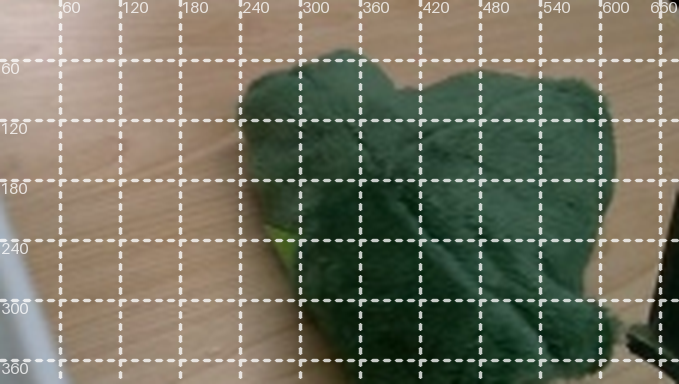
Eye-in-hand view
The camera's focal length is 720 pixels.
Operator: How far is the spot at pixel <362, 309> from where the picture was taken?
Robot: about 21.0 cm
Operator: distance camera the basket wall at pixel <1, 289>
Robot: about 13.0 cm
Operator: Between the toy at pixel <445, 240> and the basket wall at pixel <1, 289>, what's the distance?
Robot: about 12.1 cm
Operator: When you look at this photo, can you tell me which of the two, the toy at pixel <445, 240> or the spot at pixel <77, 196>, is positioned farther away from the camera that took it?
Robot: the spot at pixel <77, 196>
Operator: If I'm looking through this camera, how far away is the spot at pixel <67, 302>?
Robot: about 22.1 cm
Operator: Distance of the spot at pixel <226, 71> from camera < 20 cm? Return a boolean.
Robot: false
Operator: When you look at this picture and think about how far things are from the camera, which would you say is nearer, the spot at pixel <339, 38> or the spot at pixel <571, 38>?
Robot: the spot at pixel <339, 38>
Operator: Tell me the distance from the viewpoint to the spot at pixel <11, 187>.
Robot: about 24.3 cm
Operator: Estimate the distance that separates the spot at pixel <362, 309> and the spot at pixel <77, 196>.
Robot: about 11.2 cm
